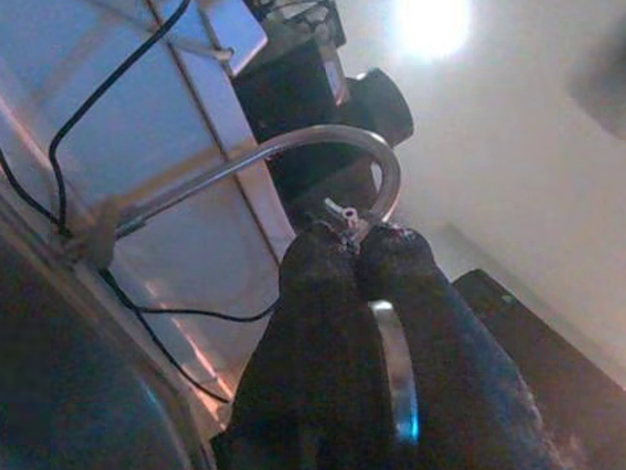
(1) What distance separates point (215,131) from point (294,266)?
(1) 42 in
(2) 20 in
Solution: (2)
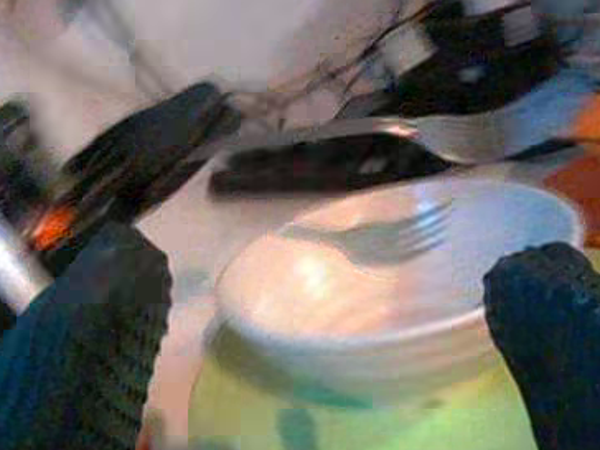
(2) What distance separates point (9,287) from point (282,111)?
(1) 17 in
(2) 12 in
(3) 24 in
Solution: (3)
